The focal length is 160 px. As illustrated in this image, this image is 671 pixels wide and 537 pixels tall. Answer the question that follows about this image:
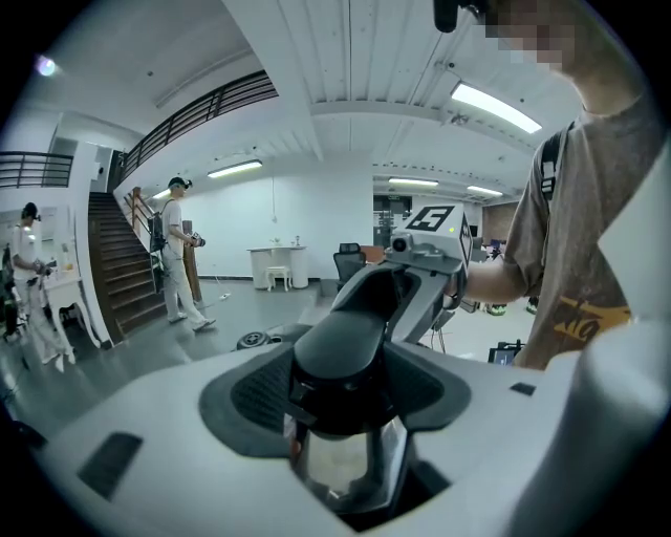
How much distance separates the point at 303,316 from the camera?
1899 millimetres

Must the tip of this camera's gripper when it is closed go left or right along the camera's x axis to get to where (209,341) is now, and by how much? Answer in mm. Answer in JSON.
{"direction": "left", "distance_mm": 1262}

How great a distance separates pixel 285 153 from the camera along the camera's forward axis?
2.64 meters

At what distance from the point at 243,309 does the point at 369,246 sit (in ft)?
7.54

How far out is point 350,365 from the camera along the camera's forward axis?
0.279 feet

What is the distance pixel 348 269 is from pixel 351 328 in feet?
7.39

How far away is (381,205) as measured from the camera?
4.86 meters

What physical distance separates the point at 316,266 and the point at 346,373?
3.06 meters

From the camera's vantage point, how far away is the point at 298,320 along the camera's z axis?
1.72m

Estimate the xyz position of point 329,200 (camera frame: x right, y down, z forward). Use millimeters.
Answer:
(-126, -1247, 2863)

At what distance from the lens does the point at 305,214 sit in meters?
2.93

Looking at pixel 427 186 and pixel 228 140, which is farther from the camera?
pixel 427 186

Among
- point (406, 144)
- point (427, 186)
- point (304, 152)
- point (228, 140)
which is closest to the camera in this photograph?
point (228, 140)

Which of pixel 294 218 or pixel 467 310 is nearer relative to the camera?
pixel 467 310

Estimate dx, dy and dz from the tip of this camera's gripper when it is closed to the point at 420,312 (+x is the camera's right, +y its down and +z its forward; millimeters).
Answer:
(58, -18, 3)

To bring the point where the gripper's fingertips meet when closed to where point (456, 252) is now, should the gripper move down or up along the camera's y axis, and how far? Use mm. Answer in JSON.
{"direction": "up", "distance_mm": 68}

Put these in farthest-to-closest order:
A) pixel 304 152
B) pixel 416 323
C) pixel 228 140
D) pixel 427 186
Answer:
pixel 427 186
pixel 304 152
pixel 228 140
pixel 416 323

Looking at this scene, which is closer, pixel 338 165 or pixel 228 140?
pixel 228 140

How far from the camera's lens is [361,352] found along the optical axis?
0.10 meters

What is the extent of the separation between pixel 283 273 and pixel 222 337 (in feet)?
4.75

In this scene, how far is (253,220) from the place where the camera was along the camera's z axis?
2.99 metres

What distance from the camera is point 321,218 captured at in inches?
115.28

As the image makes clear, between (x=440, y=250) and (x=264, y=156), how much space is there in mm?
3663

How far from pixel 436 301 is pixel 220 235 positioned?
4.07 m

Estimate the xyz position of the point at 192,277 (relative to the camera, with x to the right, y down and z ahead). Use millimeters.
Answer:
(-2235, 172, 1946)

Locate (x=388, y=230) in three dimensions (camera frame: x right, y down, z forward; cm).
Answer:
(173.2, -120.7, 503.5)

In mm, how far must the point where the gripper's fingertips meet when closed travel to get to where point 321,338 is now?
19
